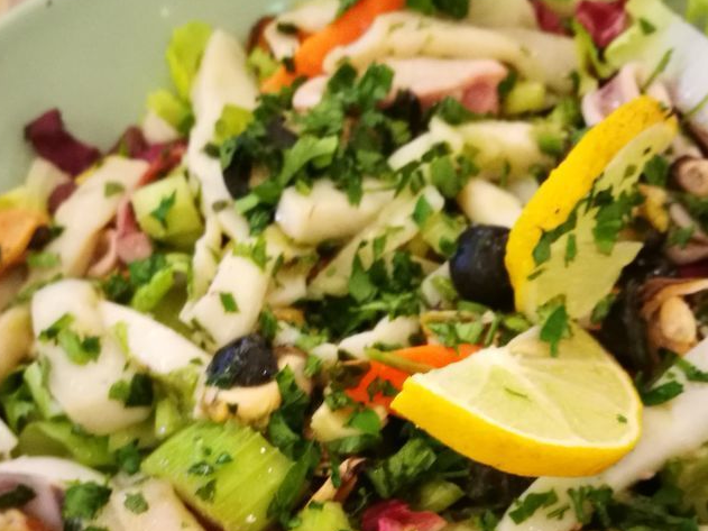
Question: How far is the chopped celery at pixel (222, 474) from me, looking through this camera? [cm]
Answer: 30 centimetres

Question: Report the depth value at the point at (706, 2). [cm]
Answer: 38 centimetres

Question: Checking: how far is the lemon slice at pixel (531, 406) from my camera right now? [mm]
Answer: 288 millimetres

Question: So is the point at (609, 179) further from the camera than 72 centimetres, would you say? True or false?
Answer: false

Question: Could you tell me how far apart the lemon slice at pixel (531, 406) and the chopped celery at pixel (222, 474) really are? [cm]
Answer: 7 centimetres

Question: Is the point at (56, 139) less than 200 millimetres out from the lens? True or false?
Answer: false

